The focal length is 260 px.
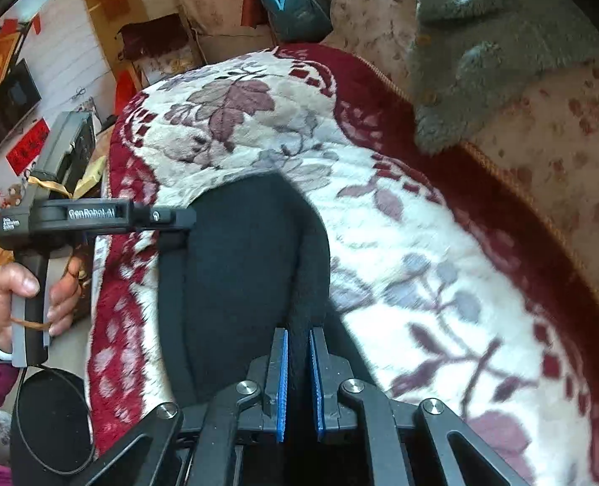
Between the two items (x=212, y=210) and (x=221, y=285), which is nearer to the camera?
(x=221, y=285)

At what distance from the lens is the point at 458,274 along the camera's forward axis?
6.96 inches

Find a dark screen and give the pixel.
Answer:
(5, 108)

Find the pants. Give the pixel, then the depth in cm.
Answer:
(244, 259), 18.4 cm

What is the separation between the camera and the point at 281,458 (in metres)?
0.09

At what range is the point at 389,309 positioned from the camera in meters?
0.16

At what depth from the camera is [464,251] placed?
0.19m

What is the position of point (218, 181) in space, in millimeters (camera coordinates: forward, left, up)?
(315, 102, 80)

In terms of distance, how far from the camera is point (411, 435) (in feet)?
0.18

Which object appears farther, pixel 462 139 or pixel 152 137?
pixel 152 137

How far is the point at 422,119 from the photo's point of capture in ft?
0.99

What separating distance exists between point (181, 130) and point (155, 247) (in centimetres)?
21.5

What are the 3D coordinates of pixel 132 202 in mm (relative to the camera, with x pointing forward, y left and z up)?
(160, 121, 33)

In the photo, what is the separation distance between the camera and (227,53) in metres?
1.00

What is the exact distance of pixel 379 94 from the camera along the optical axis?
0.38 m

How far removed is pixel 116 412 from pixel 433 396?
216 mm

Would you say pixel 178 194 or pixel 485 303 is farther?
pixel 178 194

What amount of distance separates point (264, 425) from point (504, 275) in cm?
23.0

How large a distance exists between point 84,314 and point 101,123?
1.38 meters
